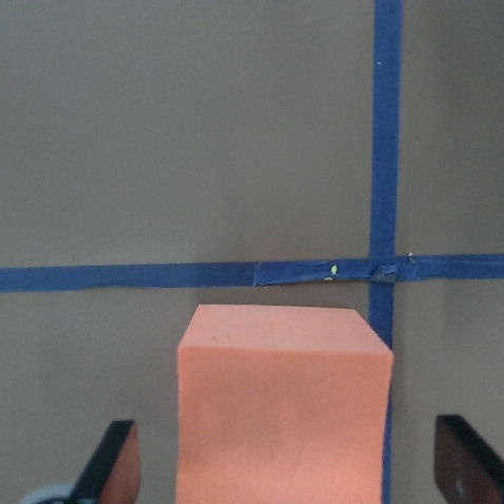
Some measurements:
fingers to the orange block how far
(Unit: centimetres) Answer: Approx. 3.0 cm.
